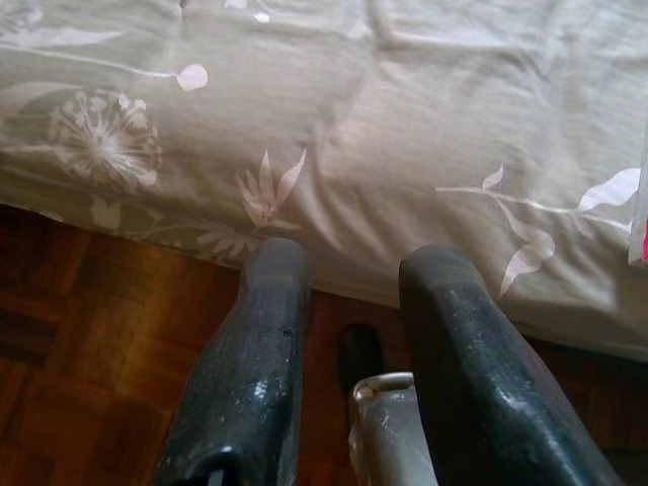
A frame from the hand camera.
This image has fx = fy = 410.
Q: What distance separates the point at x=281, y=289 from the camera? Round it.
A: 7 centimeters.
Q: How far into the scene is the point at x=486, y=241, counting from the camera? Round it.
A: 29 centimeters.
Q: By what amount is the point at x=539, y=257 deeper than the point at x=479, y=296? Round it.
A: 21 centimeters.
